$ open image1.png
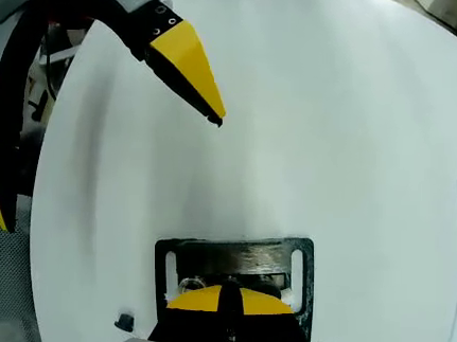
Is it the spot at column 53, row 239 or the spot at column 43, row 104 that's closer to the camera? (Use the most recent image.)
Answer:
the spot at column 53, row 239
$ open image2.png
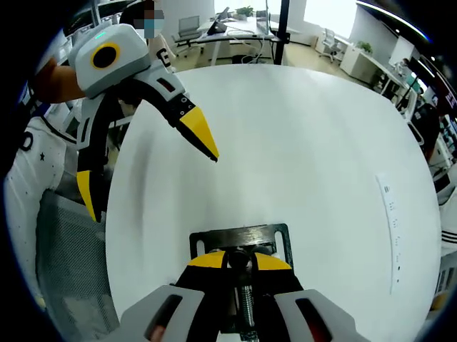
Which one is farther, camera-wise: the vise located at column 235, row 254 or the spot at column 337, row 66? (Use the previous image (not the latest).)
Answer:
the spot at column 337, row 66
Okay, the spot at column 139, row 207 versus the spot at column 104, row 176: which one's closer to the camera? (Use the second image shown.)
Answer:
the spot at column 139, row 207
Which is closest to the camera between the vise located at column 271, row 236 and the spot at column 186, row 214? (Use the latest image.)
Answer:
the vise located at column 271, row 236
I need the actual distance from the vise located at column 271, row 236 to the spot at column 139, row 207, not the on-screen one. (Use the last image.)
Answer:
roughly 21.4 cm
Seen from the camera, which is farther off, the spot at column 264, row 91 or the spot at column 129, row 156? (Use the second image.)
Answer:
the spot at column 264, row 91
